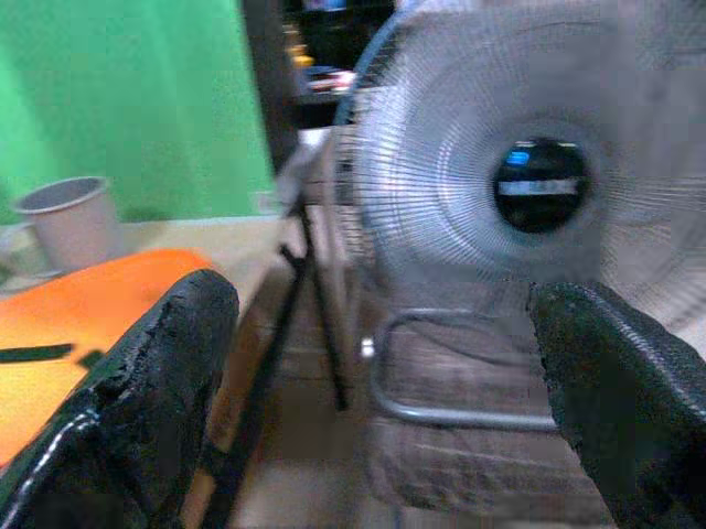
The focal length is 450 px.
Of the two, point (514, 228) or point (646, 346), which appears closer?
point (646, 346)

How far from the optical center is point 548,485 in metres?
0.47

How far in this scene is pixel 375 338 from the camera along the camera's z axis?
2.106 ft

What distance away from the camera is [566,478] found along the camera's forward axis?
1.546ft

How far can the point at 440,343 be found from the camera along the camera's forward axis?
0.59 metres

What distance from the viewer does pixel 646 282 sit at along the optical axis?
0.46m

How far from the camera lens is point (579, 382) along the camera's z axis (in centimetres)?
8.2

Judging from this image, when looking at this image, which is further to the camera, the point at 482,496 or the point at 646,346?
the point at 482,496

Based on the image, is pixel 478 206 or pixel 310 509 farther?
pixel 310 509

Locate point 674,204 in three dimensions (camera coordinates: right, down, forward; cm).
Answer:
(31.3, -5.4, 42.6)

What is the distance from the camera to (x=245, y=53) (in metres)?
0.44

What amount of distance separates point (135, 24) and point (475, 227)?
40.9 cm

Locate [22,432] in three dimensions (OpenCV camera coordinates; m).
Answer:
(-0.204, 0.108, 0.278)

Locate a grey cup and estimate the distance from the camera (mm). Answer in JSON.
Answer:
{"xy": [65, 220], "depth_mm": 407}

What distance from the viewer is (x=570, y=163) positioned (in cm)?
41.7

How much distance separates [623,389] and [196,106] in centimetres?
49.7

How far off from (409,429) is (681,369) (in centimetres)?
50.0

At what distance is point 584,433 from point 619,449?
1.0 centimetres
